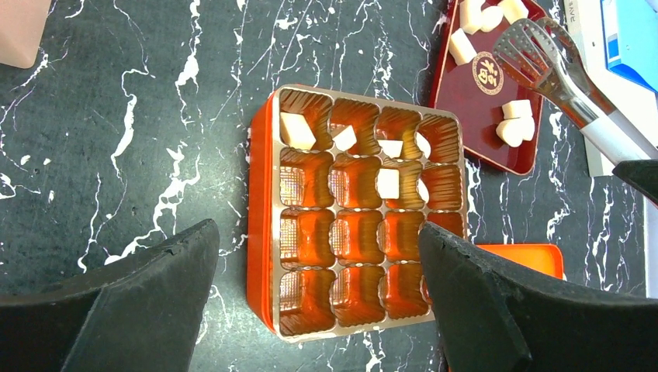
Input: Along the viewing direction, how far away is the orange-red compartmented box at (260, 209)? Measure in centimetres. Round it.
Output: around 25 centimetres
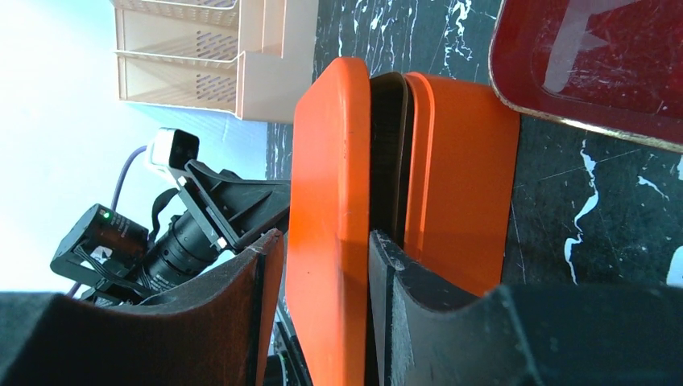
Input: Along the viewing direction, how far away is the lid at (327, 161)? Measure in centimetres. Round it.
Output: around 17 centimetres
